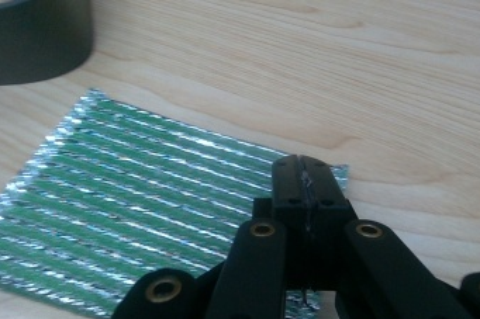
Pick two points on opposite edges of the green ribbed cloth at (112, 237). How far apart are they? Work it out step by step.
Actual size ≈ 9.4 cm
Edge pixels: (87, 315), (154, 114)
Apparent size = √((154 − 87)² + (315 − 114)²) = 212 px
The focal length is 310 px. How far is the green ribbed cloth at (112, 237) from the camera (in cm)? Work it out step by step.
Distance = focal length × actual size ÷ apparent size = 310 × 9.4 ÷ 212 = 13.7 cm
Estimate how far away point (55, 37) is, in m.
0.154
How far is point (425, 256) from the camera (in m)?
0.133
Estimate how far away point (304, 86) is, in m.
0.176
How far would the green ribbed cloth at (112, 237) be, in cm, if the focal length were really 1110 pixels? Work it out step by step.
Distance = focal length × actual size ÷ apparent size = 1110 × 9.4 ÷ 212 = 49.2 cm
